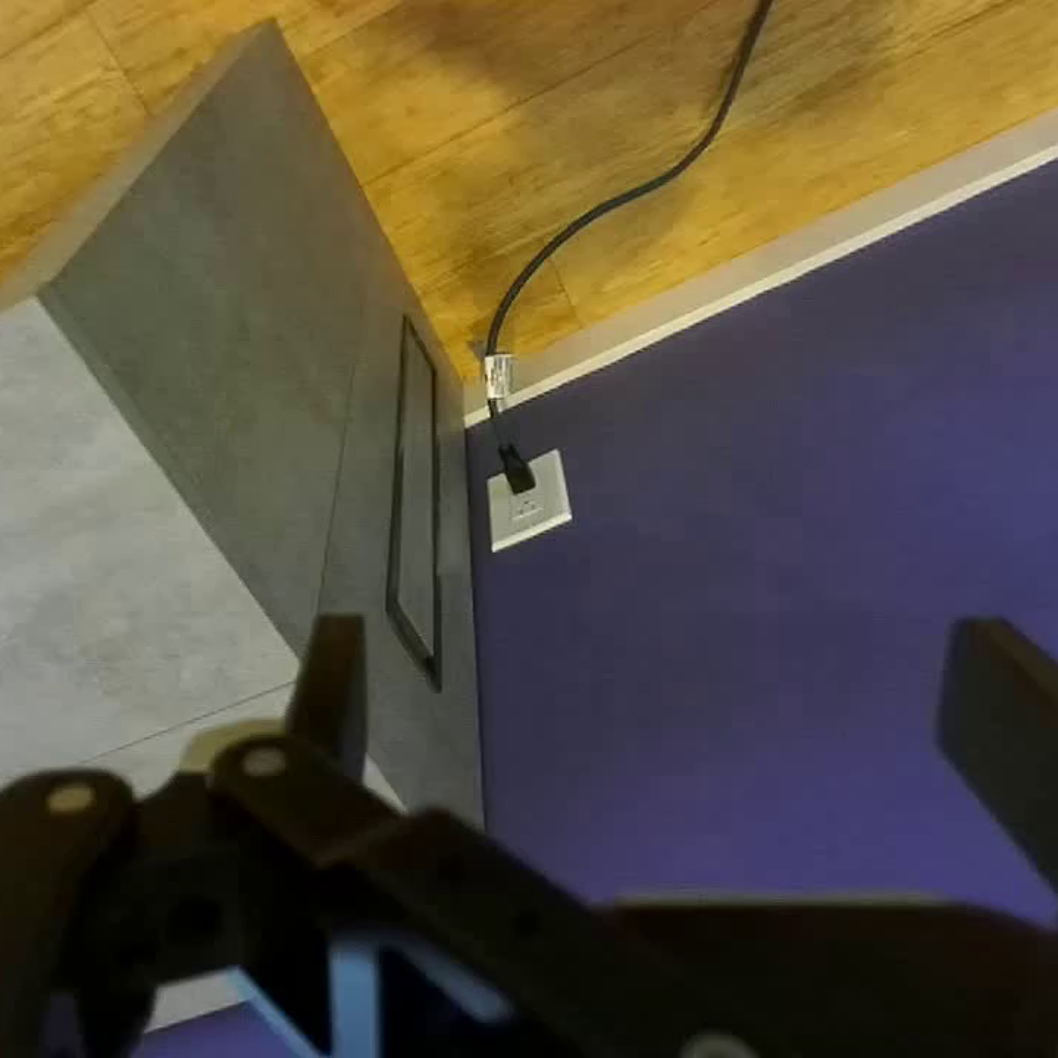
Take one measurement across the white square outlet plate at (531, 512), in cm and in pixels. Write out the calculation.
True size: about 7.7 cm
Edges: (489, 515), (565, 484)
Apparent size = sqrt((565 - 489)^2 + (515 - 484)^2) = 82 px
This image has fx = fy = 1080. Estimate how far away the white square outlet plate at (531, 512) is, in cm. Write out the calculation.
Distance = focal length * true size / apparent size = 1080 * 7.7 / 82 = 101.4 cm
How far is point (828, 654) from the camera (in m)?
0.695
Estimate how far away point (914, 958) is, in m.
0.089
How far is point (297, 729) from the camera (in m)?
0.124
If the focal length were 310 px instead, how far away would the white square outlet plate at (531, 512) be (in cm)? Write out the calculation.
Distance = focal length * true size / apparent size = 310 * 7.7 / 82 = 29.1 cm
